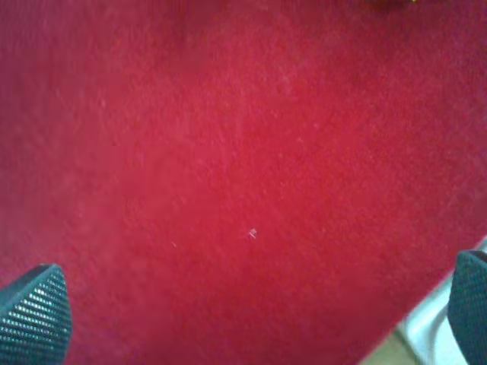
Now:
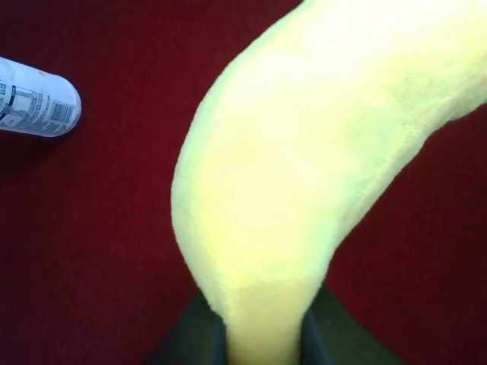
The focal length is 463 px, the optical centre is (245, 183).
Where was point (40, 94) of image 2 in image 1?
out of view
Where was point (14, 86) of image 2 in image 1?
out of view
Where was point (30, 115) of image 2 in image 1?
out of view
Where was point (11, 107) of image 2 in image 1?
out of view
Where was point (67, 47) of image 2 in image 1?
out of view
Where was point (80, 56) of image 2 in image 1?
out of view
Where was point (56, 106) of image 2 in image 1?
out of view
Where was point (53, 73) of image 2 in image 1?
out of view
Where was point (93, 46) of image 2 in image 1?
out of view
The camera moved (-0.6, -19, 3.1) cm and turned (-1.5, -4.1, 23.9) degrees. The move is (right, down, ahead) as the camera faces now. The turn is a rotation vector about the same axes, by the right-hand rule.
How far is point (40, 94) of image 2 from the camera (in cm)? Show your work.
Same point in image 1: out of view, so can't triangulate
Depth ≈ 32.3 cm
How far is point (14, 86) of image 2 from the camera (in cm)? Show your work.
Same point in image 1: out of view, so can't triangulate
Depth ≈ 29.8 cm
